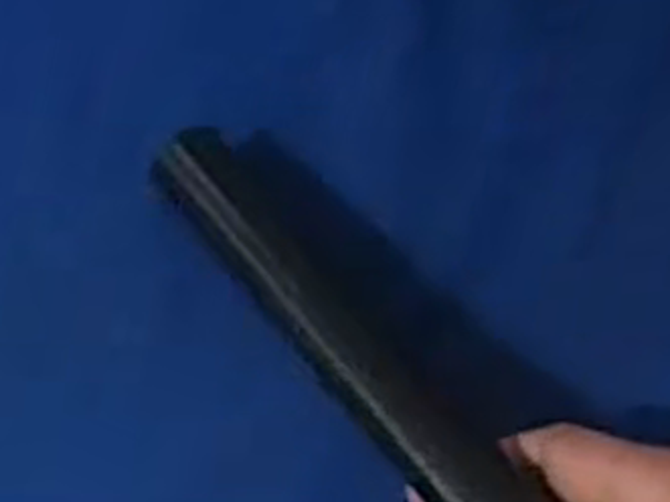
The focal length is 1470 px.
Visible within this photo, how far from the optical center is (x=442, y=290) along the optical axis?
1.518 feet

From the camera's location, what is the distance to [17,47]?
0.502 metres

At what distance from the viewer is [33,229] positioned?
460 mm

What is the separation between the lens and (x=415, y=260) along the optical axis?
1.539 feet

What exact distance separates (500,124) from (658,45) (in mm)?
58

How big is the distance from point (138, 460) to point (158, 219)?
0.080 meters

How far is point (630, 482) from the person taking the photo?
0.377 meters

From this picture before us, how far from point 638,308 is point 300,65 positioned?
138 millimetres

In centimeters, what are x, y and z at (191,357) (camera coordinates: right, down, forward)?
(-4.2, 3.1, 43.1)

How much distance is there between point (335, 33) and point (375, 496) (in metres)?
0.175

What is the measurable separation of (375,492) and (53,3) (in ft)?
0.710

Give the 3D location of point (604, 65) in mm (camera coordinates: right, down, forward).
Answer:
(88, -61, 499)

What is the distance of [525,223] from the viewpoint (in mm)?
476

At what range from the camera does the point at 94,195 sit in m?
0.465

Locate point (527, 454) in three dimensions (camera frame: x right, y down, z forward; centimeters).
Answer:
(5.1, 5.4, 39.6)

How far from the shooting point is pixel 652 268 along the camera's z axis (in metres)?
0.460

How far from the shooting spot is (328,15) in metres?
0.510

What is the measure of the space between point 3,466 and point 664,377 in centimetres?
19.5
